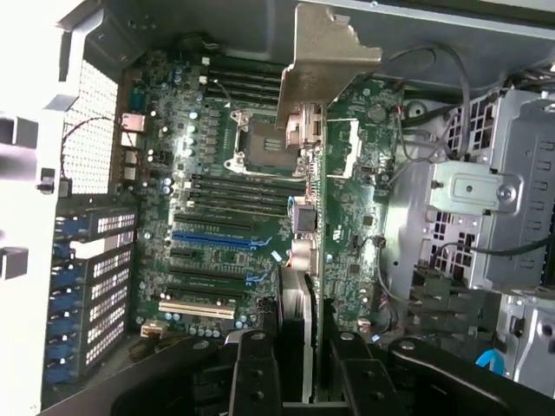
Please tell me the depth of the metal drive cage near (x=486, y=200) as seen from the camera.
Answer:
324 mm.
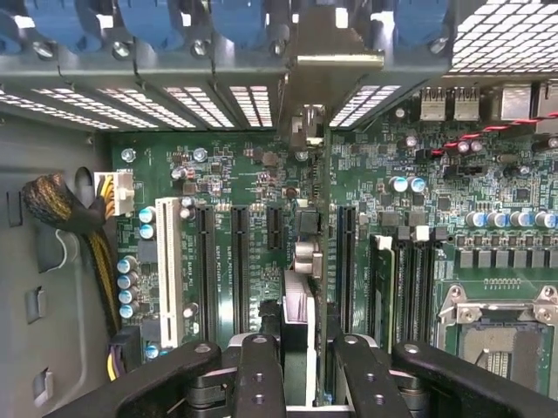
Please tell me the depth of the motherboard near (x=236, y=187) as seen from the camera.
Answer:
200 mm.
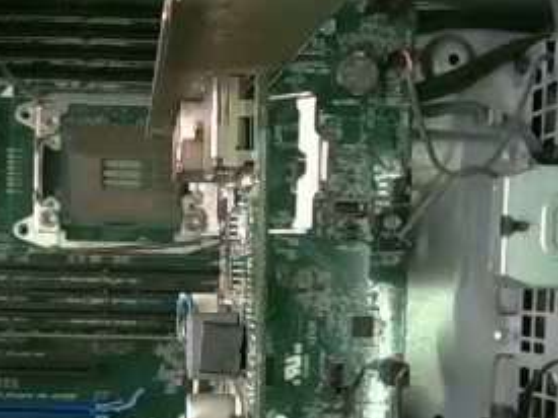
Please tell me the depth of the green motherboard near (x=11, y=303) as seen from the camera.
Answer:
373 mm.
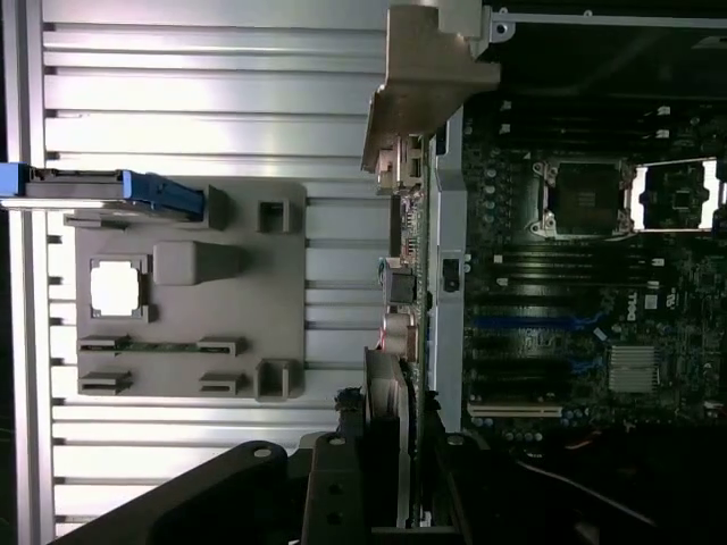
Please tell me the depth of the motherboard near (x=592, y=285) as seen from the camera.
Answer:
417 mm.
